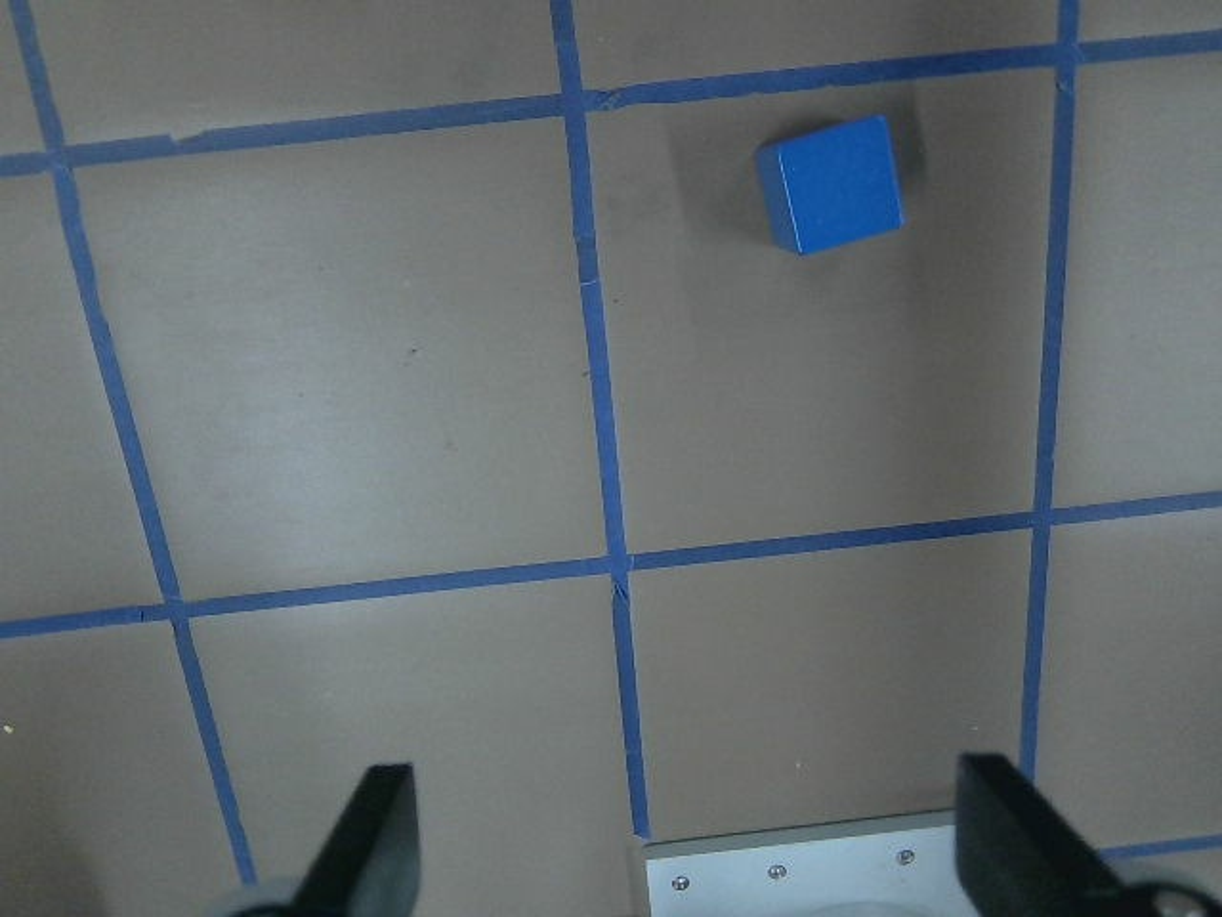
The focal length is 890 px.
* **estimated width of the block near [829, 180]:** 6 cm
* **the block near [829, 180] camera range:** 39 cm
